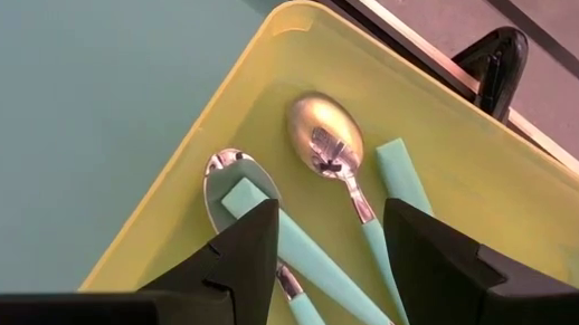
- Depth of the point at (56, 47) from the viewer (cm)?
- Maybe 20.1 centimeters.
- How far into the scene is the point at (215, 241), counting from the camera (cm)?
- Its depth is about 7.7 centimeters.
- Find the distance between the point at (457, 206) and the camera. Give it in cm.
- Somewhere near 21.9 centimeters.
